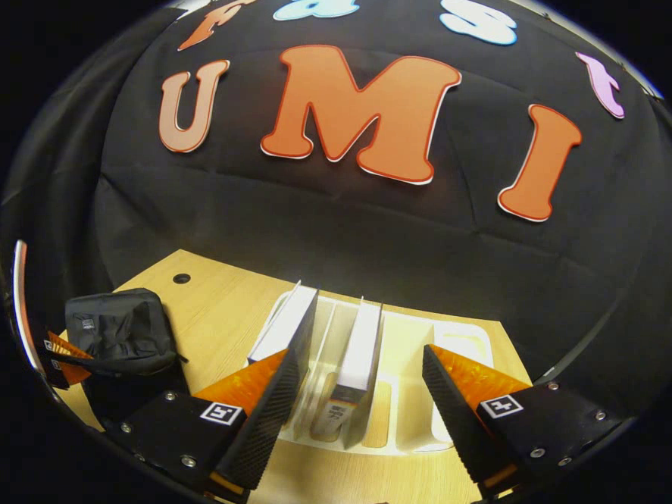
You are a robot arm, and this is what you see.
I'd like the distance from the camera to the spot at (x=338, y=331). In metres, please. Leave out the unit.
Answer: 0.392
Which is more close to camera, the spot at (x=458, y=246) or the spot at (x=289, y=236)?
Answer: spot at (x=458, y=246)
How far would I have to move to get from the spot at (x=370, y=226) to the spot at (x=539, y=253) in a straight line (metres)? Leave out the unit.
Answer: 0.455
